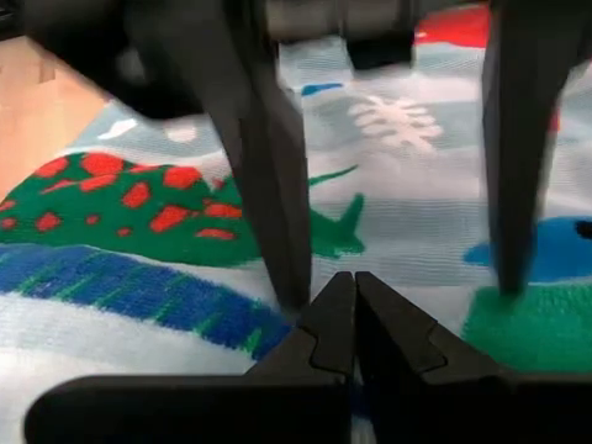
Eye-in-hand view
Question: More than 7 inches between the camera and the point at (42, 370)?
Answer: no

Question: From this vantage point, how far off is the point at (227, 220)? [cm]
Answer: 16.3 centimetres

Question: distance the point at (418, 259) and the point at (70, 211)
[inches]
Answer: 5.8 inches

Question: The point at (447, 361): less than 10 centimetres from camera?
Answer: yes

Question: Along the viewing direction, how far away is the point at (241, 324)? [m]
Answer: 0.117 metres

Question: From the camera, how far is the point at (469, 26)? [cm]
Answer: 26.9 centimetres

